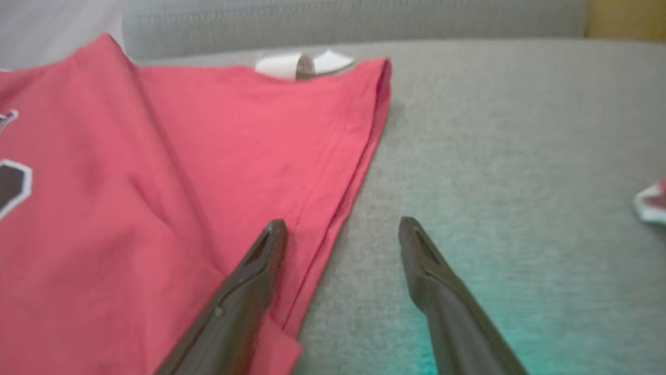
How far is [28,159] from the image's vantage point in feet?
0.439

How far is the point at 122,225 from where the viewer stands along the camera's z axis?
10.4 centimetres

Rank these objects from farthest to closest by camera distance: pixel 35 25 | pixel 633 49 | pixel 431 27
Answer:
1. pixel 35 25
2. pixel 431 27
3. pixel 633 49

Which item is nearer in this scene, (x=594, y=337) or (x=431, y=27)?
(x=594, y=337)

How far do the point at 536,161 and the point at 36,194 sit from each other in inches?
8.70

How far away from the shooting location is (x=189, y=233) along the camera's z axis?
0.107 m

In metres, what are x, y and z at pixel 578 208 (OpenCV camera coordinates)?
(0.099, 0.008, 0.109)

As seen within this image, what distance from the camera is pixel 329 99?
14.8 centimetres

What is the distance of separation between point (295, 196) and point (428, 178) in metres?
0.058

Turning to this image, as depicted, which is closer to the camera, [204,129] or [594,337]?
[594,337]

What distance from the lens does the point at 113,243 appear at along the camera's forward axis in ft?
0.328

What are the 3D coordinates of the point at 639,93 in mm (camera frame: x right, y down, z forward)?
(175, -54, 153)

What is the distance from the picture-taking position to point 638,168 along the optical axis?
0.119 m

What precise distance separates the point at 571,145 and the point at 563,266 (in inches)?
2.55

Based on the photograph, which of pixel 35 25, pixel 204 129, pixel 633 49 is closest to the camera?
pixel 204 129

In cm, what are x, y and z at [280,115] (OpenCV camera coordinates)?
(-2.7, -3.7, 14.7)

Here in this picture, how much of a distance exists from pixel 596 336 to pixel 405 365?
0.209 feet

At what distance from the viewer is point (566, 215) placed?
0.108 meters

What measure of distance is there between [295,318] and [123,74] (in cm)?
16.9

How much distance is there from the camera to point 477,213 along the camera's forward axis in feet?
0.363

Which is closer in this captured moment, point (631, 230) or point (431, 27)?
point (631, 230)

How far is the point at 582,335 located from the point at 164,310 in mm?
133

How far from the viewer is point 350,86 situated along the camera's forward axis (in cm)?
14.5
